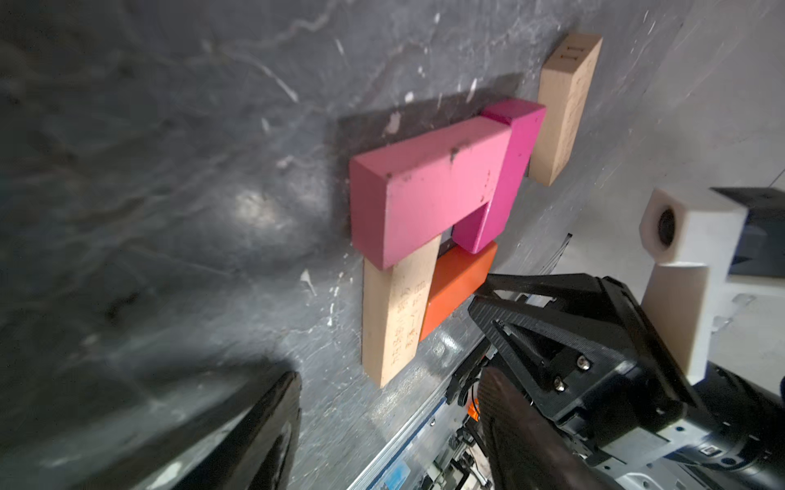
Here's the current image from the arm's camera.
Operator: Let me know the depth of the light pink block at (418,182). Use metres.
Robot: 0.07 metres
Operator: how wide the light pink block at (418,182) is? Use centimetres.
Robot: 3 centimetres
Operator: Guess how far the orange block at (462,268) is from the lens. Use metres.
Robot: 0.13 metres
